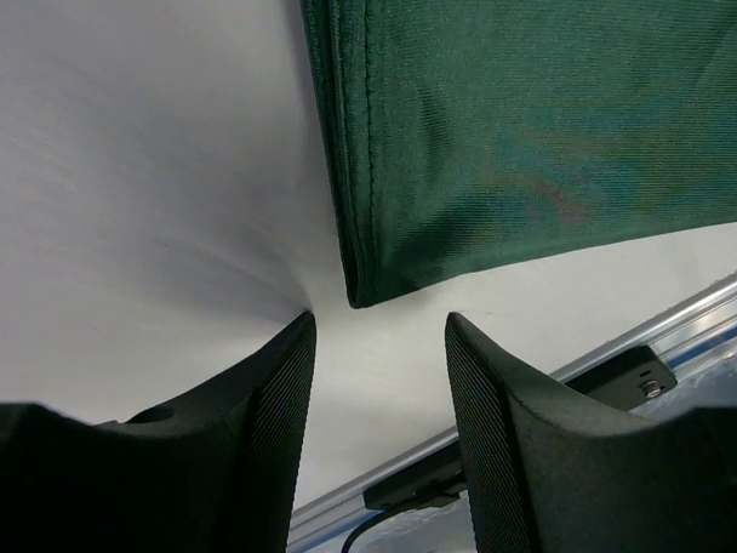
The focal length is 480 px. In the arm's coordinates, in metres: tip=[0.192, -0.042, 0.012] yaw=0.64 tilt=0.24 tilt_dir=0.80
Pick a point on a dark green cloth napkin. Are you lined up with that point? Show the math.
Dark green cloth napkin: at (515, 115)
Where the gripper would land: (373, 307)
Gap right in the image: about 0.032 m
Gap up in the image: about 0.067 m
Image right, in the arm's axes = (cos(yaw), sin(yaw)) = (cos(0.64), sin(0.64)) = (0.802, 0.597)
Image up, in the arm's axes = (-sin(yaw), cos(yaw)) = (-0.597, 0.802)
Move = gap right * image right + gap up * image up = 0.032 * (0.802, 0.597) + 0.067 * (-0.597, 0.802) = (-0.014, 0.073) m
Goal = tip + move = (0.192, -0.042) + (-0.014, 0.073) = (0.178, 0.031) m
Length of the move = sqrt((-0.014)^2 + 0.073^2) = 0.074 m
Lined up (within 0.02 m)? 0.074 >= 0.02, so no
